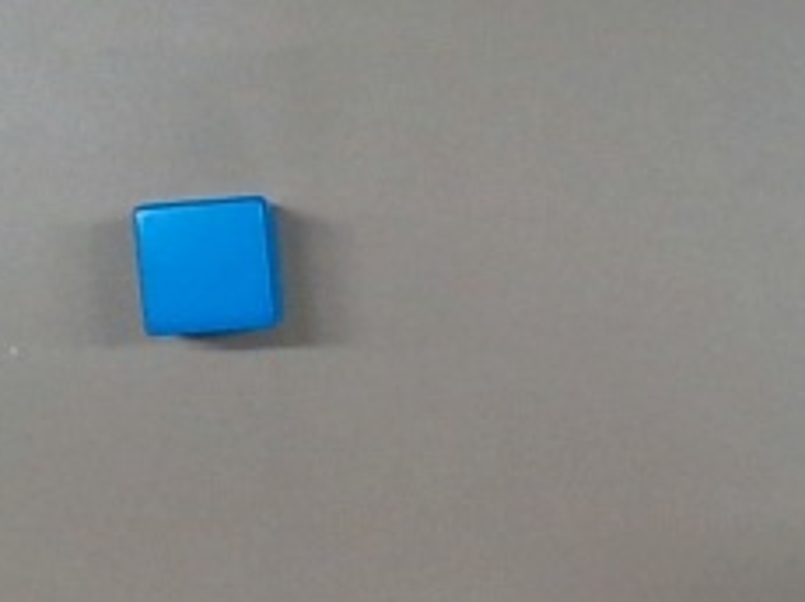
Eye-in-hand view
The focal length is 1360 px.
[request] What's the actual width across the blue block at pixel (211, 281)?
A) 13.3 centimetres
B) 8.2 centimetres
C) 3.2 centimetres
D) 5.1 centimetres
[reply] D
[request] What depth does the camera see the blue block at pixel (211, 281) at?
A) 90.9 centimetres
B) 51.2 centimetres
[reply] B
